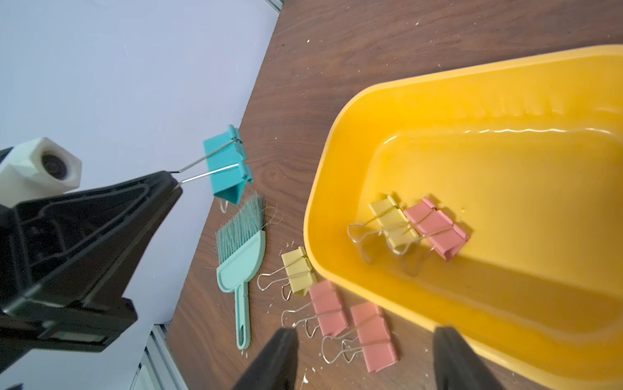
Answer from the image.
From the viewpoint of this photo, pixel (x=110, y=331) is 7.5 in away.
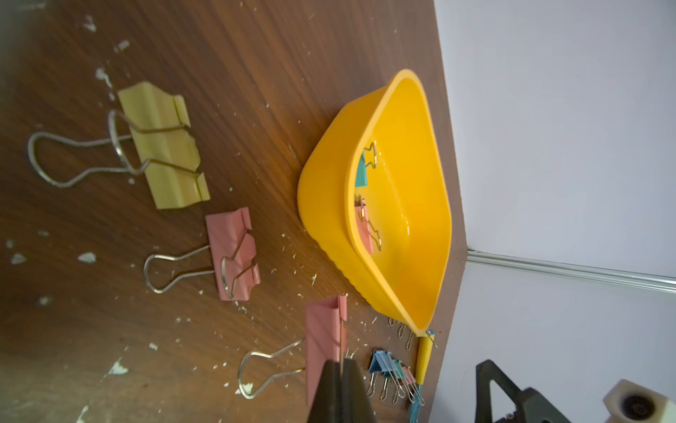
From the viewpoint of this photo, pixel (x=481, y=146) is 21.4 in away.
